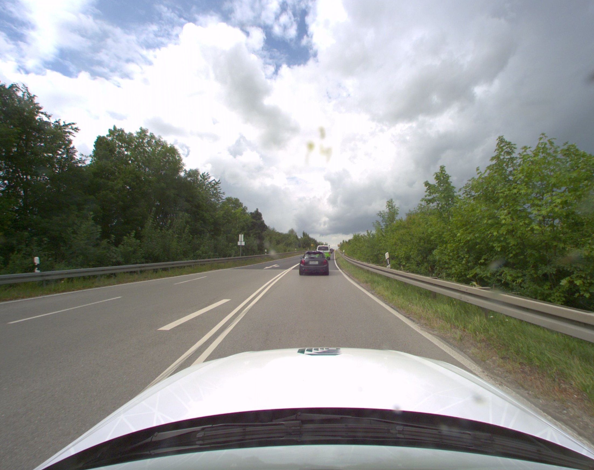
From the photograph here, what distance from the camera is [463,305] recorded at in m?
5.47

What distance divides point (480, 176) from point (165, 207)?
25022 mm

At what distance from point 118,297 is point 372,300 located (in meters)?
8.37

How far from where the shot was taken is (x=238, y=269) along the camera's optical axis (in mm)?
19335

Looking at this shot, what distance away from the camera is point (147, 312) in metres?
6.84

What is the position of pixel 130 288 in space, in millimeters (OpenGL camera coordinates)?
(-6843, -2223, -11303)

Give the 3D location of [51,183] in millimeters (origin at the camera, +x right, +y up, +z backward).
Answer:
(-17554, 3573, -20450)

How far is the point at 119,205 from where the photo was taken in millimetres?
20220

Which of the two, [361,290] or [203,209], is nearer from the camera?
[361,290]

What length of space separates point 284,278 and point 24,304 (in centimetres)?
928

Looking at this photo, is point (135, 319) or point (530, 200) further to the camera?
point (135, 319)

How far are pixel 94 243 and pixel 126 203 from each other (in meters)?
7.46

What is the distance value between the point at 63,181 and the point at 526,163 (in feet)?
76.4

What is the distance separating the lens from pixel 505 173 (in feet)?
20.4

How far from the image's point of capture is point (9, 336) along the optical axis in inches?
209

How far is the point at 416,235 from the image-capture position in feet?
38.9

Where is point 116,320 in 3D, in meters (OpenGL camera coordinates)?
(-4.05, -1.91, -6.13)

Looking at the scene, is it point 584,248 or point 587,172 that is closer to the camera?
point 584,248

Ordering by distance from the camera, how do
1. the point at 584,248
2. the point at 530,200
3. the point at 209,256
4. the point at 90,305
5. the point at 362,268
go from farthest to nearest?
the point at 209,256 > the point at 362,268 > the point at 90,305 > the point at 530,200 > the point at 584,248

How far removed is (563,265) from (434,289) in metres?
2.35

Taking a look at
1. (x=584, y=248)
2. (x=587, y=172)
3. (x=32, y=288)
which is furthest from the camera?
(x=32, y=288)

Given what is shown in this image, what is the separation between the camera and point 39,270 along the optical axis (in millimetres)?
10541

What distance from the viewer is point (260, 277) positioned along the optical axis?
1428 cm
